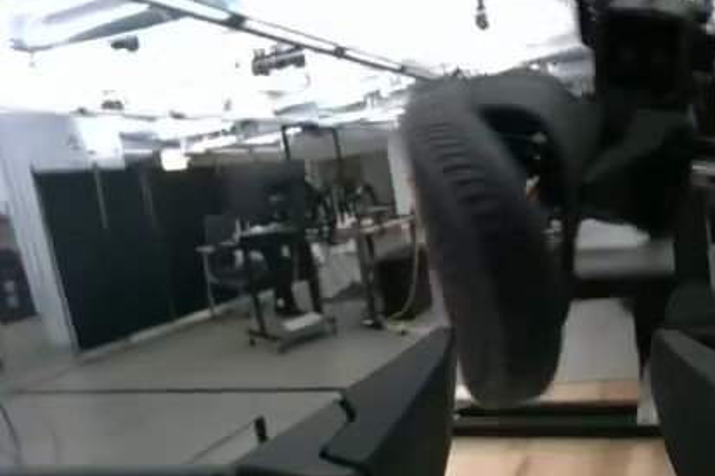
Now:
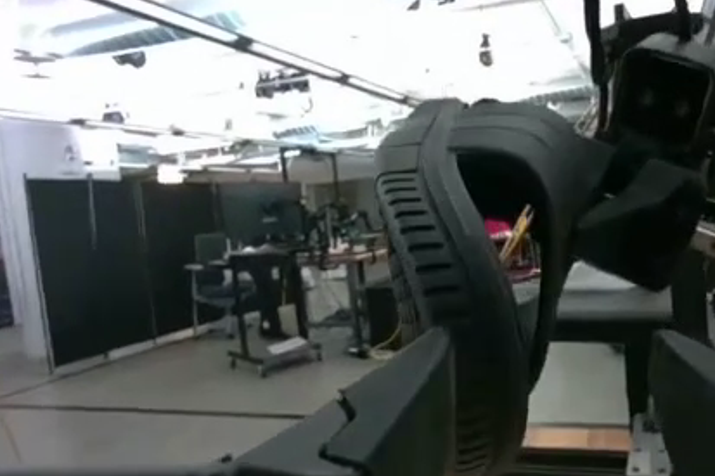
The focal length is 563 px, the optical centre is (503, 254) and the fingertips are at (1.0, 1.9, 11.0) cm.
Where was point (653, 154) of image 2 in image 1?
[639, 105]
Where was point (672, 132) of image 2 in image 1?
[654, 84]
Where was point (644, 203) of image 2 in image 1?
[642, 148]
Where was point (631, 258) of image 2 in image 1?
[630, 209]
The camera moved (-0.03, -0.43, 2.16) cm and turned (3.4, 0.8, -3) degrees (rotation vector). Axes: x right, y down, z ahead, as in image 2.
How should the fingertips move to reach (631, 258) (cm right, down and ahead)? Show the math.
Same point in image 1: (630, 209)
Lens distortion: small
Without the rotation = (630, 209) rotated by (-3.4, -0.8, 3) degrees = (623, 249)
Disparity in y = 249 - 258 = -9 px, too small to triangulate
Estimated depth ≈ 24.4 cm
Right of the camera = (x - centre x) × depth / focal length = (631 - 503) × 24.4 / 563 = 5.5 cm
Down from the camera = (y - centre y) × depth / focal length = (258 - 254) × 24.4 / 563 = 0.2 cm
From the fingertips = (right, down, depth) - fingertips = (5.5, 0.2, 24.4) - (1.0, 1.9, 11.0) = (4.5, -1.7, 13.4) cm
Would closing now pinch that exact spot? no
